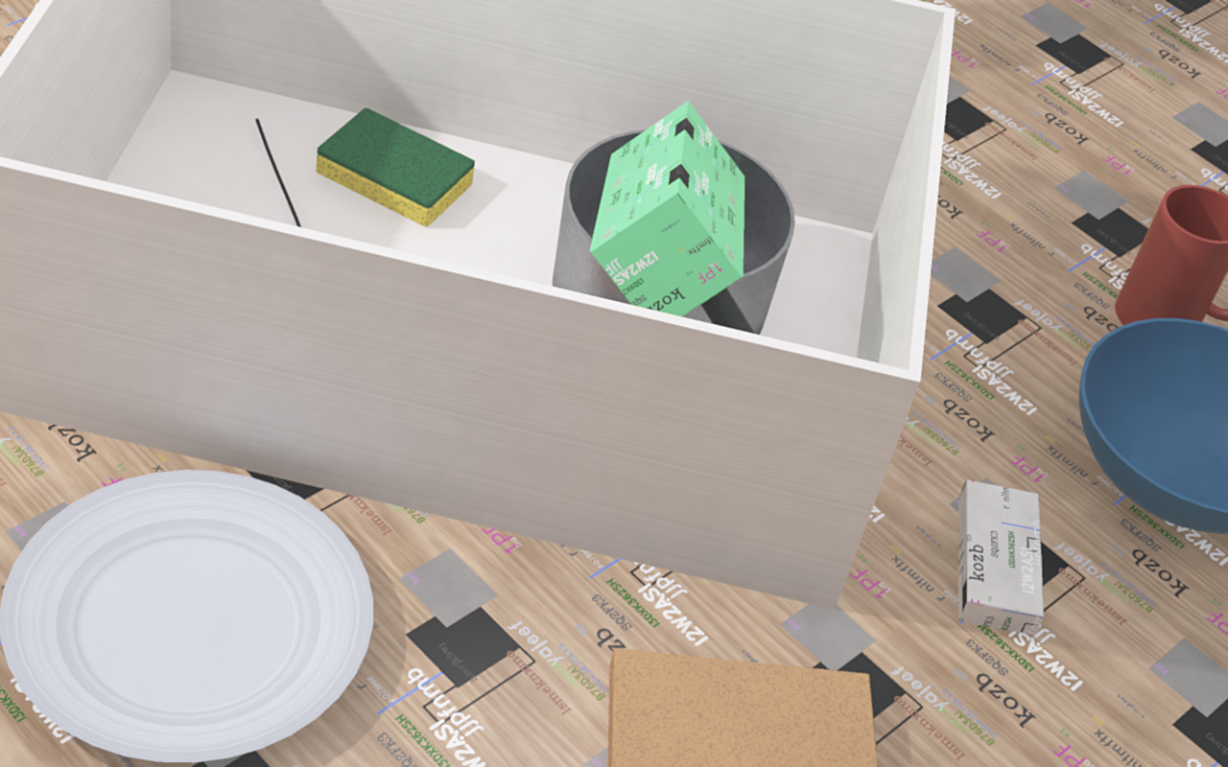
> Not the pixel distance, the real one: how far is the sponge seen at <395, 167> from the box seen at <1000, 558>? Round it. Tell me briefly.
Close to 0.5 meters.
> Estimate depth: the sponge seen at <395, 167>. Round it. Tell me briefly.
Estimated at 1.5 meters.
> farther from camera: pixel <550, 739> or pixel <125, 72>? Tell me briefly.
Pixel <125, 72>, by depth.
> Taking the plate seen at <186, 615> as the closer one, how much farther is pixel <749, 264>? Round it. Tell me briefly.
Around 0.3 meters, I think.
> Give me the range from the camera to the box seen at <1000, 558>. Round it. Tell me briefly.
It's roughly 1.3 meters from the lens.
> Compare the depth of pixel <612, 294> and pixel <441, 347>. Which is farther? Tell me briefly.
I'd go with pixel <612, 294>.
